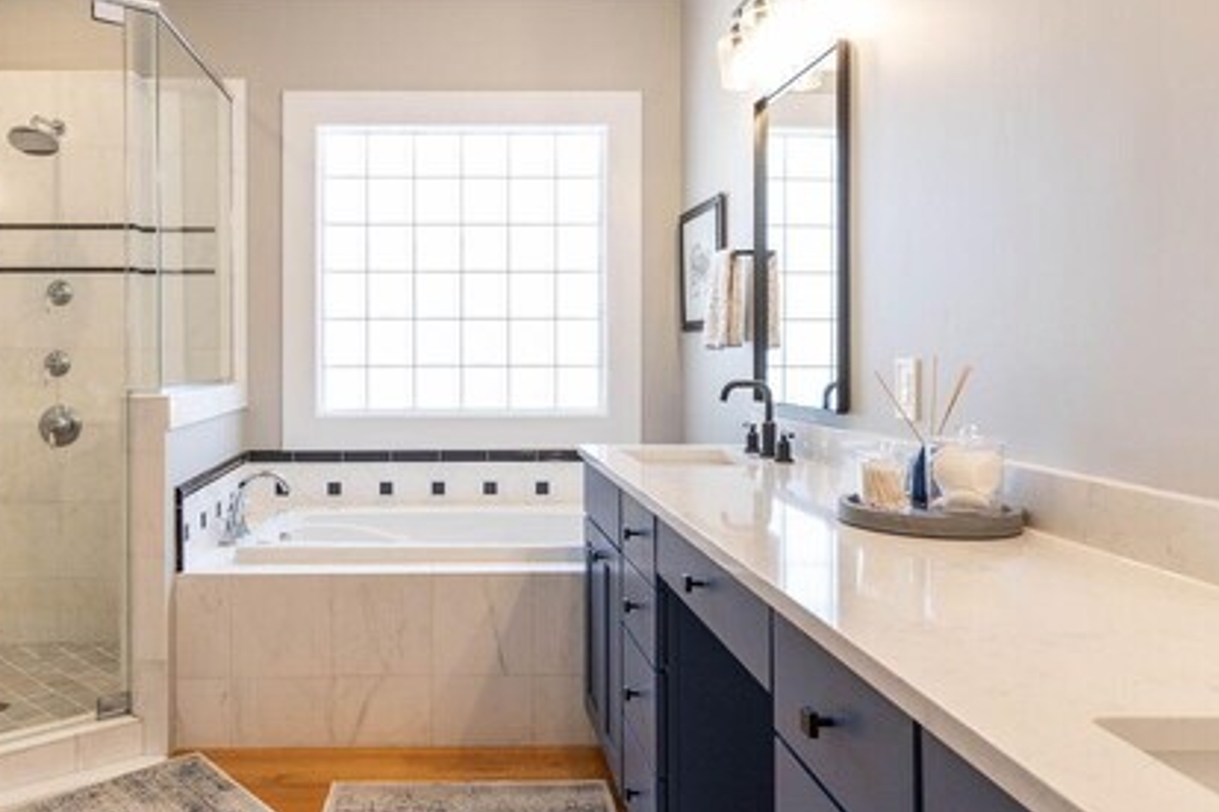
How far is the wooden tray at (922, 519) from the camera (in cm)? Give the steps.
Edge pixels: (837, 513), (1026, 525)
Actual span ≈ 28.7 cm
Span in pixels = √((1026 - 837)² + (525 - 513)²) = 189 px
Focal length ≈ 940 px
Distance from the camera = focal length · actual span / span in pixels = 940 · 28.7 / 189 = 142.7 cm
